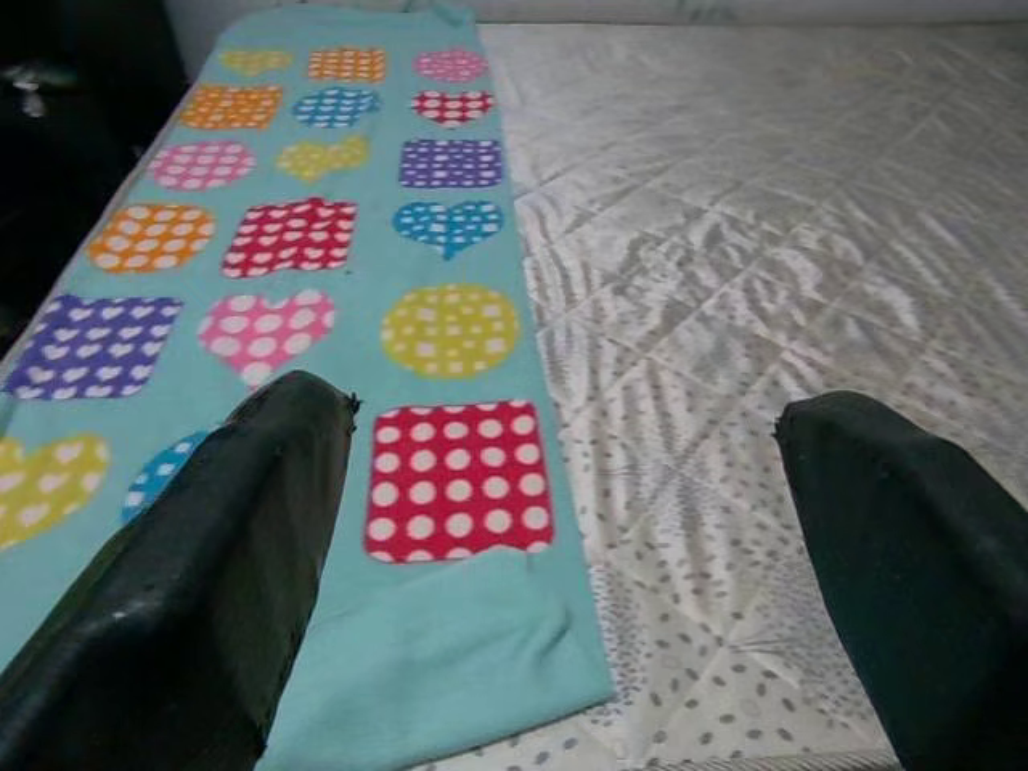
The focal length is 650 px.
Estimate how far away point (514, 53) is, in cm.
114.7
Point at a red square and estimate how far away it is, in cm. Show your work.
Position in the image: (458, 473)
Endpoints: (369, 486), (546, 476)
Apparent span = sqrt((546 - 369)^2 + (486 - 476)^2) = 177 px
Actual span: about 13.3 cm
Depth = focal length * actual span / apparent span = 650 * 13.3 / 177 = 48.8 cm
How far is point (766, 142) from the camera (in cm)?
92.3
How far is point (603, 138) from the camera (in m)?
0.92
